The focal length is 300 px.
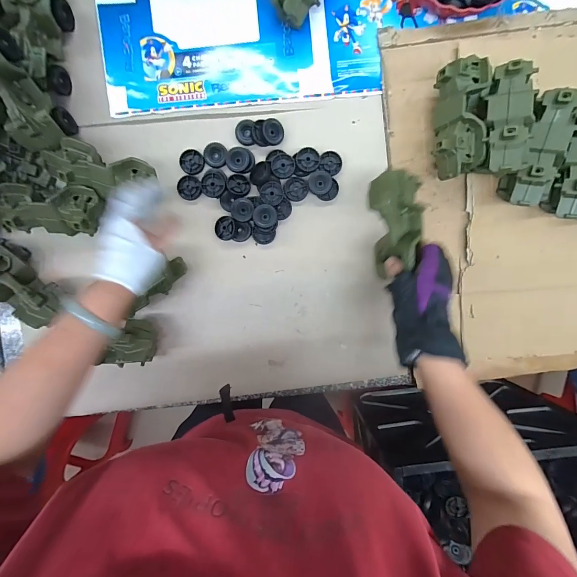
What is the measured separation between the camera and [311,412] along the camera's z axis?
28.53 inches

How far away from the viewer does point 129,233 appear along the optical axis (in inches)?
13.81

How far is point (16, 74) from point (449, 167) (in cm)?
73.0

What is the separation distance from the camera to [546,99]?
0.49 meters

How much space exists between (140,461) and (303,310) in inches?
15.29

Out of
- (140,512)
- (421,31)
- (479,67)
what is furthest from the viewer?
(421,31)

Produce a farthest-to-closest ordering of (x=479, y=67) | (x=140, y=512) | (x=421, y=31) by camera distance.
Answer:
1. (x=421, y=31)
2. (x=479, y=67)
3. (x=140, y=512)

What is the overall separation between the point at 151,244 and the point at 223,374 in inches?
13.22

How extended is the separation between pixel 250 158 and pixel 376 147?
0.24 m

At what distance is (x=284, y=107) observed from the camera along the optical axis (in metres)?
0.56

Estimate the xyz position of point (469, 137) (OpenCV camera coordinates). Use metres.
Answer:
(0.302, -0.252, 0.501)

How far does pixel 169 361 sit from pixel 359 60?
680 mm

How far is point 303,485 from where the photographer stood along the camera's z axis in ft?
0.74

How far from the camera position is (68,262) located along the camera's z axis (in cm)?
54.2

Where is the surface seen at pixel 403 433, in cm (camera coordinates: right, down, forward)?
(24.3, 30.4, 63.0)

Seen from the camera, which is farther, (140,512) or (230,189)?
(230,189)

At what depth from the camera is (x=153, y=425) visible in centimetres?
131.5

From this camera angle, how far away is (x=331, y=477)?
0.758 ft

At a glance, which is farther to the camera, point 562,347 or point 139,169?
point 562,347

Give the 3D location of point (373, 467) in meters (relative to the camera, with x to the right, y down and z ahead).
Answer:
(0.070, 0.148, 0.248)

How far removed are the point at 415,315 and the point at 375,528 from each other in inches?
10.60

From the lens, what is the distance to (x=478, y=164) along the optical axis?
1.668 ft

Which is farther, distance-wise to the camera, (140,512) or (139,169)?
(139,169)
